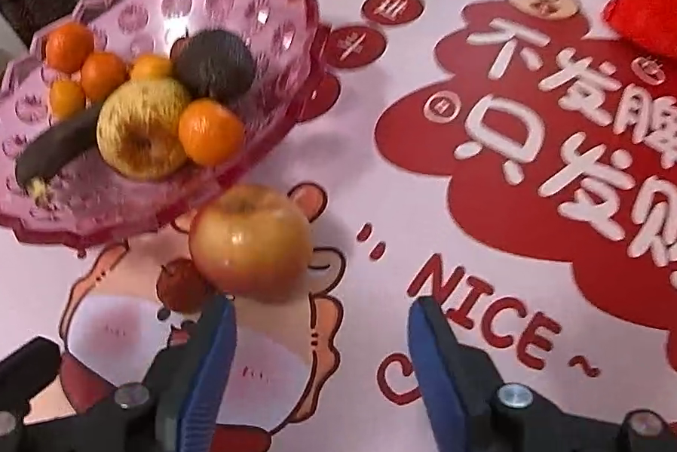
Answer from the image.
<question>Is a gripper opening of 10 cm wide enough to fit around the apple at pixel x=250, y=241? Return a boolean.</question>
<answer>True</answer>
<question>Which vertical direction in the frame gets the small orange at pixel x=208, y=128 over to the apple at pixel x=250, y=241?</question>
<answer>down</answer>
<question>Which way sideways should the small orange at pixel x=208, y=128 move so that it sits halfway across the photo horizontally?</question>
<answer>right</answer>
